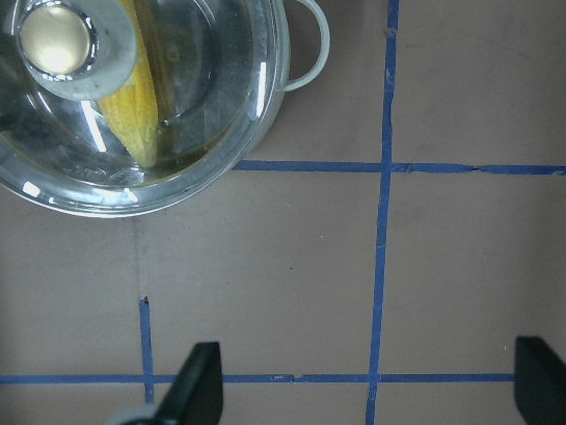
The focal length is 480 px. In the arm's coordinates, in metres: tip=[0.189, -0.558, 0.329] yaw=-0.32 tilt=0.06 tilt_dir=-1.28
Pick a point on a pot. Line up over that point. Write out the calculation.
Pot: pixel (115, 143)
Where the gripper would land: (330, 187)
Gap right in the picture ≈ -0.176 m
Gap up in the picture ≈ 0.053 m
Picture right, in the arm's axes = (cos(yaw), sin(yaw)) = (cos(-0.32), sin(-0.32)) = (0.949, -0.315)
Picture up, in the arm's axes = (-sin(yaw), cos(yaw)) = (0.315, 0.949)
Move = gap right × picture right + gap up × picture up = -0.176 × (0.949, -0.315) + 0.053 × (0.315, 0.949) = (-0.150, 0.106) m
New position = tip + move = (0.189, -0.558) + (-0.150, 0.106) = (0.039, -0.452) m
Length of the move = √((-0.150)² + 0.106²) = 0.184 m
Lined up before moving (within 0.02 m)? 0.184 ≥ 0.02, so no
